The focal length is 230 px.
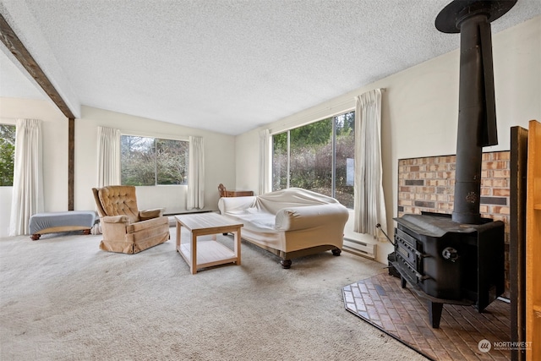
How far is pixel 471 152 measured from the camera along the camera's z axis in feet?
5.12

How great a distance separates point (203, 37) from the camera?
2250 millimetres

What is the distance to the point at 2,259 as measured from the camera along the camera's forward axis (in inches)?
113

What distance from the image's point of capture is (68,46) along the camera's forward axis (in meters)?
2.63

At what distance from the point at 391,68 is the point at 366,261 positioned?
88.5 inches

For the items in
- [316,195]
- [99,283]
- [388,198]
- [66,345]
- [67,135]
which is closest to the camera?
[66,345]

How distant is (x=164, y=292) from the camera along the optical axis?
2047 millimetres

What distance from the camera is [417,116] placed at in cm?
242

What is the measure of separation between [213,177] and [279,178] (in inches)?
87.1

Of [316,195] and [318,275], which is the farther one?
[316,195]

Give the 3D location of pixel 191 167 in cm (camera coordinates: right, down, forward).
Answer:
(-200, -32, 579)

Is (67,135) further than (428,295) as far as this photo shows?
Yes

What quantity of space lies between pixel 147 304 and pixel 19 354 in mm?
701

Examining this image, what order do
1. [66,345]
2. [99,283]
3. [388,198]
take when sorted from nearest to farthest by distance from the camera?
[66,345]
[99,283]
[388,198]

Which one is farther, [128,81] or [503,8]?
[128,81]

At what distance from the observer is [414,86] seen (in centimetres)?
244

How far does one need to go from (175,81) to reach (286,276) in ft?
9.95

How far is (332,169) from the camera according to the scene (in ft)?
11.8

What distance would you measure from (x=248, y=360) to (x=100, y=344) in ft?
3.06

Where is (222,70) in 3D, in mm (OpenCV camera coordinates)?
(-604, -1390, 2891)

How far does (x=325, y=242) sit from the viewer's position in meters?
2.85

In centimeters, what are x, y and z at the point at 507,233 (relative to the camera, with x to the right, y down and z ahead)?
(189, 42, 182)

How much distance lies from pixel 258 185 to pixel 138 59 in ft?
10.7
